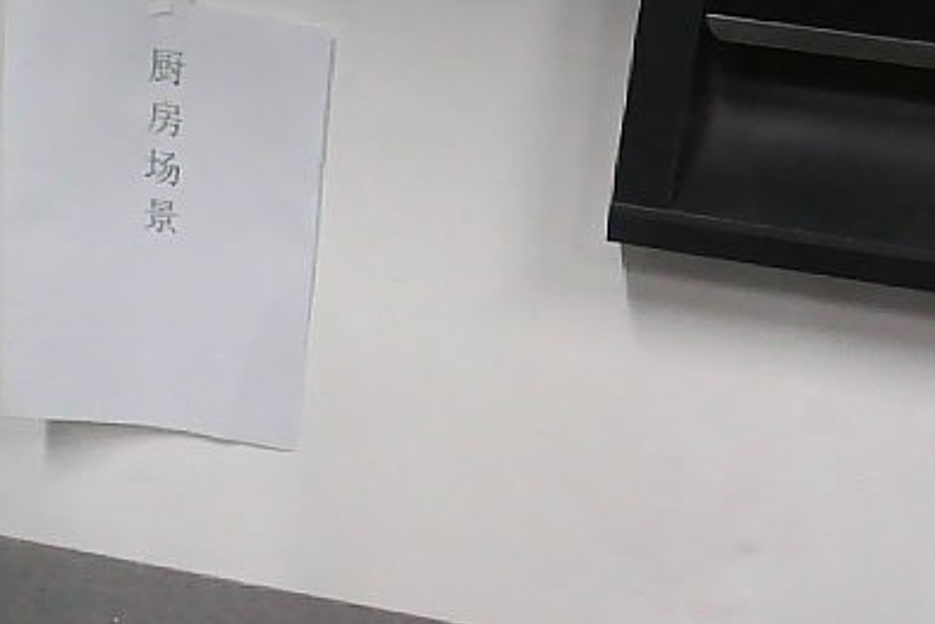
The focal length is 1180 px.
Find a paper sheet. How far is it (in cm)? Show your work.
Position in the image: (161, 158)
Endpoints: (135, 422), (171, 7)
Span in the image = √((171 - 135)² + (422 - 7)²) = 417 px
Actual span ≈ 28.0 cm
Distance = focal length · actual span / span in the image = 1180 · 28.0 / 417 = 79.2 cm
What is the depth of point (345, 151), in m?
0.780
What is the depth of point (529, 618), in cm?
86.3
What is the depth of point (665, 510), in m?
0.823
